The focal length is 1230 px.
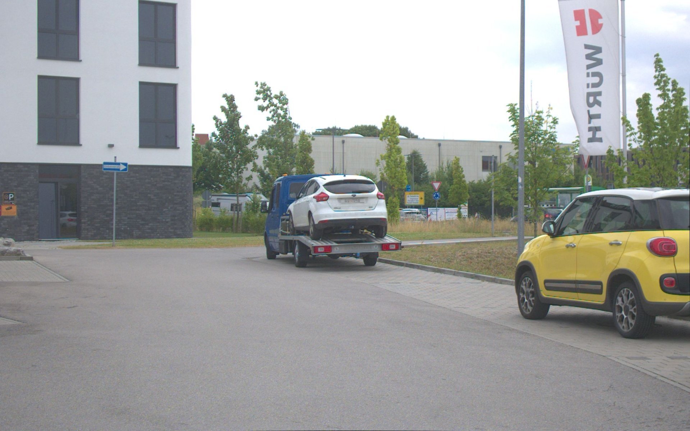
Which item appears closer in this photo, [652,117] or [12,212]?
[652,117]

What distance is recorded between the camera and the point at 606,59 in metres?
30.2

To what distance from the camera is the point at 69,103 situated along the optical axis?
46.4 metres

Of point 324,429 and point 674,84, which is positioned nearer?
point 324,429

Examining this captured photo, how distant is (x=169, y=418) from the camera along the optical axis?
8279 mm

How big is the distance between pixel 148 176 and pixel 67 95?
438cm

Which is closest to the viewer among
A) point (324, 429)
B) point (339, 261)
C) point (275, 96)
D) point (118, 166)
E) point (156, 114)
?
point (324, 429)

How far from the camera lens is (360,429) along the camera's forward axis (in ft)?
26.1

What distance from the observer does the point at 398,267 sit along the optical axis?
28.5 m

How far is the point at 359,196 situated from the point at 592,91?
694 cm

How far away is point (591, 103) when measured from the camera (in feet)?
100

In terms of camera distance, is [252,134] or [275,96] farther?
[252,134]

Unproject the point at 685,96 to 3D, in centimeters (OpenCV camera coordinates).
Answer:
(716, -237, 2569)

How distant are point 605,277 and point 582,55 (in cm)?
1720

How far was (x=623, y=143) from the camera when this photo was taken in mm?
29814

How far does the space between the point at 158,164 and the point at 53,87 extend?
5.01 meters

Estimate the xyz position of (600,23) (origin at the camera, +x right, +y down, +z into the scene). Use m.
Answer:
(6.29, -4.57, 30.08)

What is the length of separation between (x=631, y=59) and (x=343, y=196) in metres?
7.97

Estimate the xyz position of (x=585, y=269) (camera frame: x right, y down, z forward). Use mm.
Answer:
(2886, 687, 14611)

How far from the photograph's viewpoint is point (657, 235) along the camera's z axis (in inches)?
521

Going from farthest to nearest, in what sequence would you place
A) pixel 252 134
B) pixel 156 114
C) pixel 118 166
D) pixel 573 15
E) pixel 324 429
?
pixel 252 134, pixel 156 114, pixel 118 166, pixel 573 15, pixel 324 429

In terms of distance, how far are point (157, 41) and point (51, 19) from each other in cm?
445

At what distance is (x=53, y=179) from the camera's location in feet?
151
